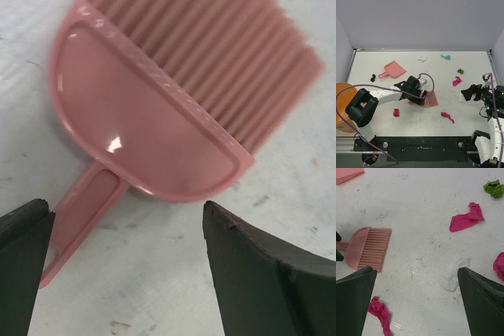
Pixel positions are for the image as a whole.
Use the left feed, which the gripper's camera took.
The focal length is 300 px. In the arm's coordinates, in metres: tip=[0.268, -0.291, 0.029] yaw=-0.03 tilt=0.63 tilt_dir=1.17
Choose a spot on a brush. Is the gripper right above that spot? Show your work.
Brush: pixel (155, 118)
Where the gripper would land: (118, 194)
Offset right in the image ≈ 0.020 m
Offset up in the image ≈ 0.041 m
Image right, in the arm's axes = (cos(yaw), sin(yaw)) = (cos(-0.03), sin(-0.03)) = (1.000, -0.030)
Image up, in the arm's axes = (-sin(yaw), cos(yaw)) = (0.030, 1.000)
Move = offset right · image right + offset up · image up = 0.020 · (1.000, -0.030) + 0.041 · (0.030, 1.000) = (0.021, 0.040) m
Goal = tip + move = (0.268, -0.291) + (0.021, 0.040) = (0.289, -0.251) m
Length of the move = √(0.021² + 0.040²) = 0.045 m
Lined up (within 0.02 m)? 0.045 ≥ 0.02, so no
